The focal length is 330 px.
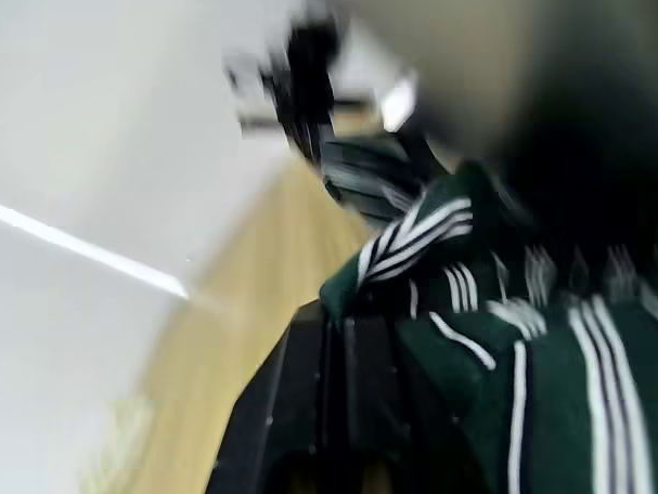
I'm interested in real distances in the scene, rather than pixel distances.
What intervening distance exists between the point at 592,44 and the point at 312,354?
0.535 ft

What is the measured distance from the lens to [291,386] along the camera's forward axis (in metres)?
0.060

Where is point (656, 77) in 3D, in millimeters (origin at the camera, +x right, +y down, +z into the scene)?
(132, -68, 132)

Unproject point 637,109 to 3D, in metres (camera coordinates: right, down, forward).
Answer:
(0.127, -0.057, 0.137)

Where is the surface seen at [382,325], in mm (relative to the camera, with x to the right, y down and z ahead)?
(12, 18, 73)

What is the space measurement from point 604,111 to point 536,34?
0.148ft

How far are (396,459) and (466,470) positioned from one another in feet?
0.038

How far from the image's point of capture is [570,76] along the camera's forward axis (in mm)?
143

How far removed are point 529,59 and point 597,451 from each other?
0.533 feet

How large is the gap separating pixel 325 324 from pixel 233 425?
2.8 centimetres

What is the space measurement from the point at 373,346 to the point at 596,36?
0.156 metres

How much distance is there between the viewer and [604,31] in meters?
0.132

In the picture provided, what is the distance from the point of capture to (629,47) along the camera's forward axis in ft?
0.428

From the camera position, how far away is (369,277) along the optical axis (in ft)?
0.302

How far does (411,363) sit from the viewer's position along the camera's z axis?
6.5cm

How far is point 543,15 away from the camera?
147mm

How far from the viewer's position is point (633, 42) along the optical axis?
0.427 feet

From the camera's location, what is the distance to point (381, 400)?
58 mm
